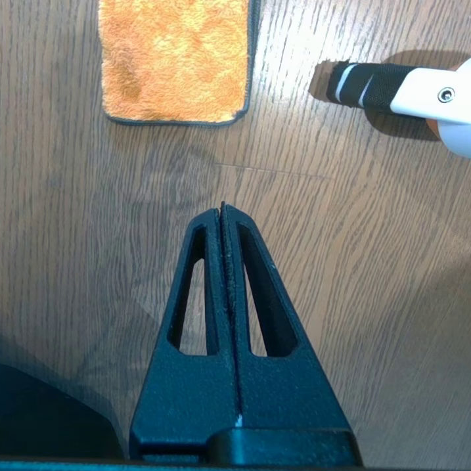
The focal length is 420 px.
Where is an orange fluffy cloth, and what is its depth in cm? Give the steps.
Position in the image: (177, 41)
Opposite edges: (102, 62), (251, 62)
Span in pixels = 251 - 102 = 149 px
True span ≈ 13.8 cm
Depth = focal length · true span / span in pixels = 420 · 13.8 / 149 = 38.9 cm
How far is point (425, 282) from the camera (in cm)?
47.2
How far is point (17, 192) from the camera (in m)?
0.45
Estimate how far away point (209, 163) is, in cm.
43.1
